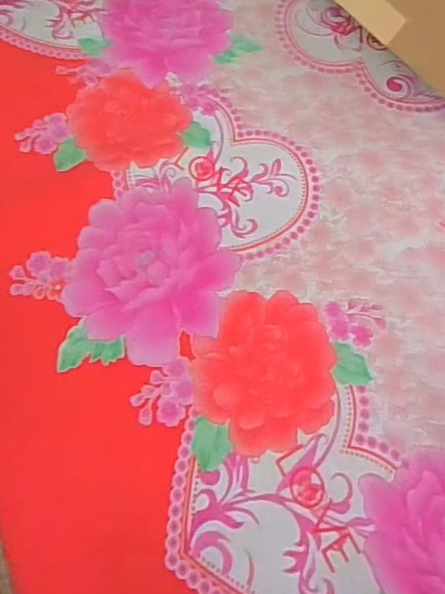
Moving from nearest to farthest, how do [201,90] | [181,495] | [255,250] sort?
[181,495], [255,250], [201,90]

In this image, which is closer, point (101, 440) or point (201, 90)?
point (101, 440)

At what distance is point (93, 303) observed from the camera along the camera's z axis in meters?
0.618

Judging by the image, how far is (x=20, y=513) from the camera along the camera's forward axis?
553 mm

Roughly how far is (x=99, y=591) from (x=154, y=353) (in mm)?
192

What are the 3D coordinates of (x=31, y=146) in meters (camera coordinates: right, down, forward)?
(-0.226, -0.181, 0.669)

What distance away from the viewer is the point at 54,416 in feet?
1.907

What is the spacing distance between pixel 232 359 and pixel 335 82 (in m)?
0.372

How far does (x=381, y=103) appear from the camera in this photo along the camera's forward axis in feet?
2.182

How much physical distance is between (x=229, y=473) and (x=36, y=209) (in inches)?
13.58

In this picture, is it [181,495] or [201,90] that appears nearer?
[181,495]

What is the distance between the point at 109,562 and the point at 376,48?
63.4 cm

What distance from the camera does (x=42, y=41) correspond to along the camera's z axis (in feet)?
2.322

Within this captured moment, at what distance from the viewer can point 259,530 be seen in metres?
0.544

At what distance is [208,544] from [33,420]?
0.194 meters

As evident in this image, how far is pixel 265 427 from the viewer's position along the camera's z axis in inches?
22.35

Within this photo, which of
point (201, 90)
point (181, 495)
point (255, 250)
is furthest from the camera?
point (201, 90)

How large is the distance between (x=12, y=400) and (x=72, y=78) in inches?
15.01

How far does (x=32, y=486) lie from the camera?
0.560 metres

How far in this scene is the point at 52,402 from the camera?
1.922 feet

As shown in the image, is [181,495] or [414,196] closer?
[181,495]

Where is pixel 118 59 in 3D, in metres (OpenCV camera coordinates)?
(-0.139, -0.312, 0.705)

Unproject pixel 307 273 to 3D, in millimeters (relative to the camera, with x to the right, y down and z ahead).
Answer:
(93, -27, 609)
